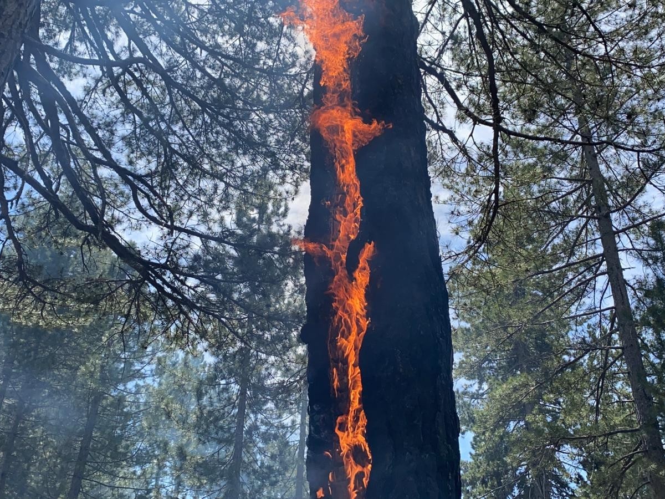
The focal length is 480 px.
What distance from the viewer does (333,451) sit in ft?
9.66

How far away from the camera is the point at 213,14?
271 inches

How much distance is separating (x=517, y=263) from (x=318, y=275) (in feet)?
19.3

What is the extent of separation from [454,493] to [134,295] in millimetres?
5562

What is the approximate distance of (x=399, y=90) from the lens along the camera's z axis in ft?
12.4

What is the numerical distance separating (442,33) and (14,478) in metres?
17.0

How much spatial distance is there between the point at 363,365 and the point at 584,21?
17.0 ft

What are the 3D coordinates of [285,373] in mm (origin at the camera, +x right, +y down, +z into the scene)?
(-1027, 2728, 10623)

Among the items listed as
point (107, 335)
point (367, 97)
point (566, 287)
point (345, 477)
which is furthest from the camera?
point (107, 335)

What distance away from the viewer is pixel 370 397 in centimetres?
292

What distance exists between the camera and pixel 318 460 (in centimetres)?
296

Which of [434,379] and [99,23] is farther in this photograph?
[99,23]

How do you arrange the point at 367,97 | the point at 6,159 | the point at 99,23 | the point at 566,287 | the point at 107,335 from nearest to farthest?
the point at 367,97
the point at 6,159
the point at 99,23
the point at 566,287
the point at 107,335

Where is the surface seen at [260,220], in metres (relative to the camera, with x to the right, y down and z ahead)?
(-1.69, -0.68, 11.28)

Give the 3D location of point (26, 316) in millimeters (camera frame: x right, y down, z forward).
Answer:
(-4506, 994, 7188)

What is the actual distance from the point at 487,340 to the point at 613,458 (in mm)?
3372

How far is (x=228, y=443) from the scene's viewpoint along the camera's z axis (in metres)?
17.6

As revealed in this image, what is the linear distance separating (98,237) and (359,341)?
4850 millimetres

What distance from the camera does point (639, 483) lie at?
26.8ft

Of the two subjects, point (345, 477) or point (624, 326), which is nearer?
point (345, 477)

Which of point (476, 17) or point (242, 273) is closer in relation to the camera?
point (476, 17)

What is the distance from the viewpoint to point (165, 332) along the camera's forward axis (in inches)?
287

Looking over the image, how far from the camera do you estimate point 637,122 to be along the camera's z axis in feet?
19.0
